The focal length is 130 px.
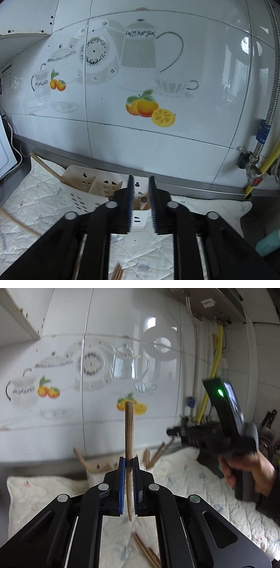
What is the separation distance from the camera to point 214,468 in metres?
0.557

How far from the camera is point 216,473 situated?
1.701 ft

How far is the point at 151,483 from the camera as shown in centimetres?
8.8

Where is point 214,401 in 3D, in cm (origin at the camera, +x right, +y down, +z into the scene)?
(10.1, -3.5, 15.8)

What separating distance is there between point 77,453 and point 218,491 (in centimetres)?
49.3

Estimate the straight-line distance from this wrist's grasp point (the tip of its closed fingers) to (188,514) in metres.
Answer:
0.080

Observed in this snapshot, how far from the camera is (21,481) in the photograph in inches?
10.30

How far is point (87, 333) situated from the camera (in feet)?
0.882

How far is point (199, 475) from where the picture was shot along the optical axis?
503 mm

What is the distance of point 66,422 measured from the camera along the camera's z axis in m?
0.327

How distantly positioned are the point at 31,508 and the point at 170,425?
0.567 metres

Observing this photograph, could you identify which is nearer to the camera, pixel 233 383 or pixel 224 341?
pixel 224 341

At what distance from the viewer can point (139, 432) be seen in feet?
1.466

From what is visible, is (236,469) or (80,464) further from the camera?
(80,464)

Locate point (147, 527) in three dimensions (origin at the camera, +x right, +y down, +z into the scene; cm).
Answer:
(2.5, 26.2, 28.0)

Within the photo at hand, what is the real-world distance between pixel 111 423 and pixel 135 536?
0.327 m

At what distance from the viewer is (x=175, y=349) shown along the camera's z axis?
0.403m

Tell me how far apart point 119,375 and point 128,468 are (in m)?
0.299

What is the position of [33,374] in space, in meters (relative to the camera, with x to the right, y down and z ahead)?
(-0.271, -0.140, 0.239)

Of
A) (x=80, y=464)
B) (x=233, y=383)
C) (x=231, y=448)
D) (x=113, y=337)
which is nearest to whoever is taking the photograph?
(x=231, y=448)

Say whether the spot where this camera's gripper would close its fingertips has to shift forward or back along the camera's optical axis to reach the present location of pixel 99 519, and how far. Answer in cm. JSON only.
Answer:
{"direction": "back", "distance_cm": 7.3}

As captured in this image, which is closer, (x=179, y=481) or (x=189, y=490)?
(x=189, y=490)

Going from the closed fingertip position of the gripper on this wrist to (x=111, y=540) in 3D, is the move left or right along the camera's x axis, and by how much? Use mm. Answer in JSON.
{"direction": "left", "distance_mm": 52}

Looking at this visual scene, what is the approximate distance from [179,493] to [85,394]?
17.20 inches

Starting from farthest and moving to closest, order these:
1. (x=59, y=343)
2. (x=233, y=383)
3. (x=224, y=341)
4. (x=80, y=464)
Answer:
(x=233, y=383), (x=224, y=341), (x=80, y=464), (x=59, y=343)

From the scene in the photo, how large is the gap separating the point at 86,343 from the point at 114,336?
8.2 centimetres

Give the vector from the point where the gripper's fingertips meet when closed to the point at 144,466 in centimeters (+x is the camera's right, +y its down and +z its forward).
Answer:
(2.2, 6.7, 21.4)
